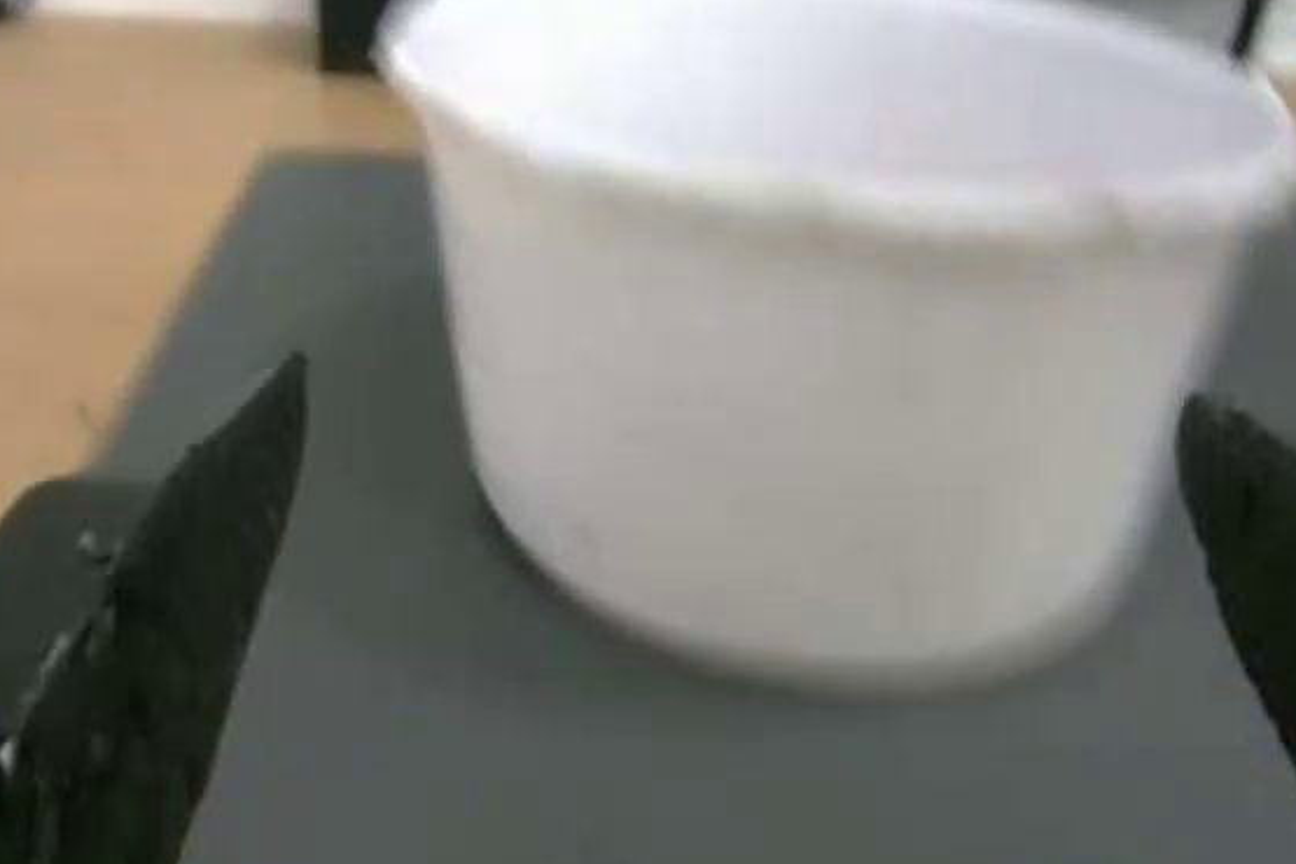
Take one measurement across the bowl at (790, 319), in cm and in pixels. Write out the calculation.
True size ≈ 17.1 cm
Edge pixels: (445, 267), (1188, 380)
Apparent size = √((1188 - 445)² + (380 - 267)²) = 752 px
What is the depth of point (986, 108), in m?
0.372
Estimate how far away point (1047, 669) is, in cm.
26.7
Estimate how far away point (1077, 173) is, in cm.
34.4
